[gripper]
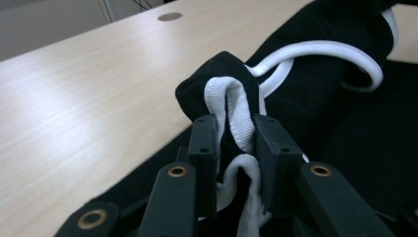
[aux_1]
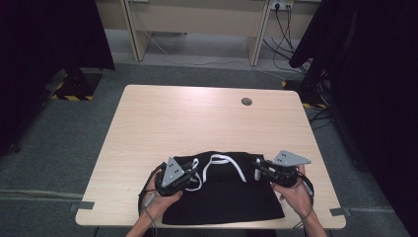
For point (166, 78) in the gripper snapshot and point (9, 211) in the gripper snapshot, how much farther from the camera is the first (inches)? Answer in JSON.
{"answer_in": 5}

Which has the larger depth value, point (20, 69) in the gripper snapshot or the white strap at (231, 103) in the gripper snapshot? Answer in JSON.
{"answer": "point (20, 69) in the gripper snapshot"}

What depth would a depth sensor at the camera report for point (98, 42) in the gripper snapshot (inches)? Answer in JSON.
{"answer_in": 16}

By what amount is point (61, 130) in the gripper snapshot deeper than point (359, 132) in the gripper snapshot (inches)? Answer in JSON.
{"answer_in": 2}

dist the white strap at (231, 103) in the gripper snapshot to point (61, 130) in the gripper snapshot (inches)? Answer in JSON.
{"answer_in": 8}

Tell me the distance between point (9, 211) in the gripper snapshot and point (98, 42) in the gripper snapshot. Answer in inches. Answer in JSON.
{"answer_in": 12}

